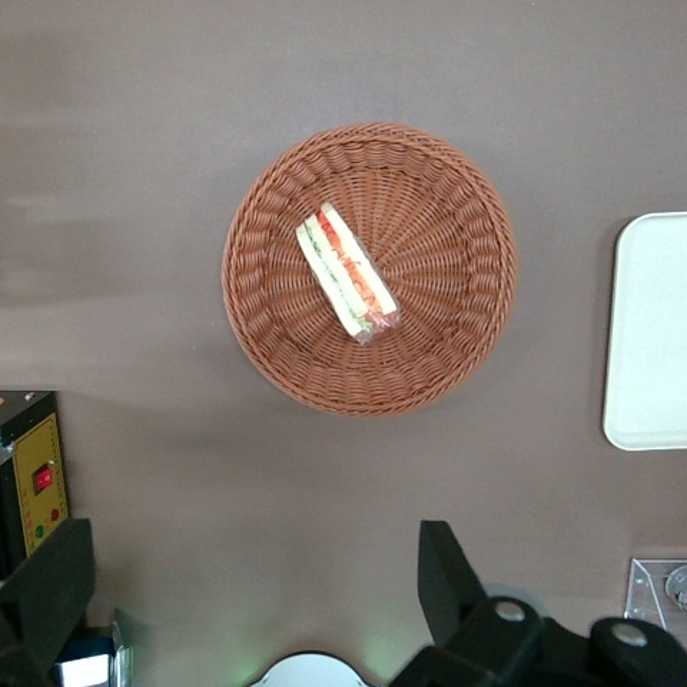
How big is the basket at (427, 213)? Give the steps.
Physical size ≈ 29.3 cm
Opposite edges: (265, 375), (474, 165)
Size in pixels = √((474 - 265)² + (375 - 165)²) = 296 px
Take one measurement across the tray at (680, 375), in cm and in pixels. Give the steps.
Physical size ≈ 26.4 cm
Opposite edges: (679, 213), (679, 447)
Size in pixels = 447 - 213 = 234 px
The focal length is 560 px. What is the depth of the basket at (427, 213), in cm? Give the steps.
Distance from the camera = focal length · physical size / size in pixels = 560 · 29.3 / 296 = 55.4 cm
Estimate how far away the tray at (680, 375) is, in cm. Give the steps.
Distance from the camera = focal length · physical size / size in pixels = 560 · 26.4 / 234 = 63.2 cm
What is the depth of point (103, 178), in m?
0.60
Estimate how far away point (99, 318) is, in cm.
63.6
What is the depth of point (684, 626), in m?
0.69
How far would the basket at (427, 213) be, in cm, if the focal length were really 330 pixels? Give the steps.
Distance from the camera = focal length · physical size / size in pixels = 330 · 29.3 / 296 = 32.7 cm
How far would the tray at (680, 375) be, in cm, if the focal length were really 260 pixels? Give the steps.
Distance from the camera = focal length · physical size / size in pixels = 260 · 26.4 / 234 = 29.3 cm
